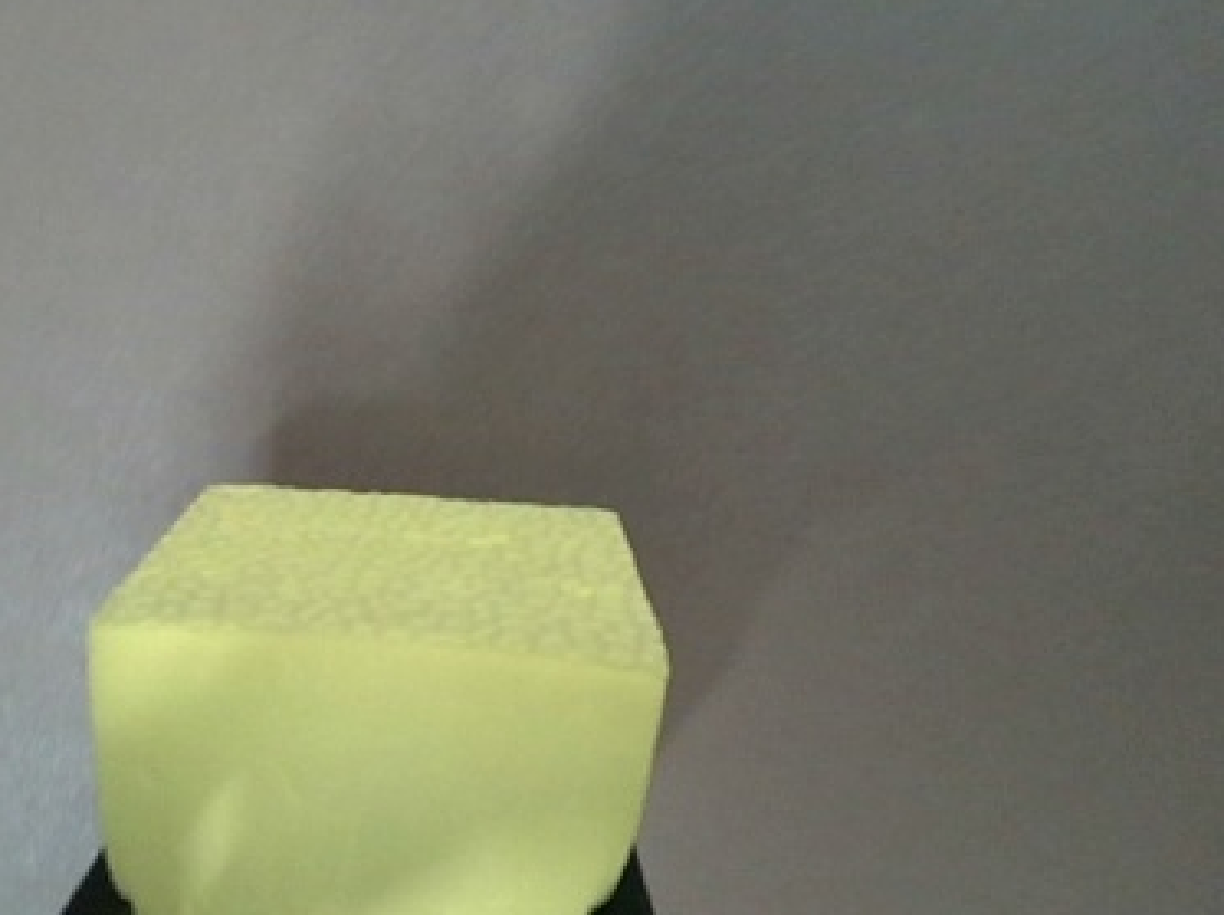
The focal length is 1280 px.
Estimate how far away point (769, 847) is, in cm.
21.2
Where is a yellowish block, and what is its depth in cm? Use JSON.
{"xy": [379, 706], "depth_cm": 12.6}
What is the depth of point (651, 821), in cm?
21.1
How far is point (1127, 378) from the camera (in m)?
0.198
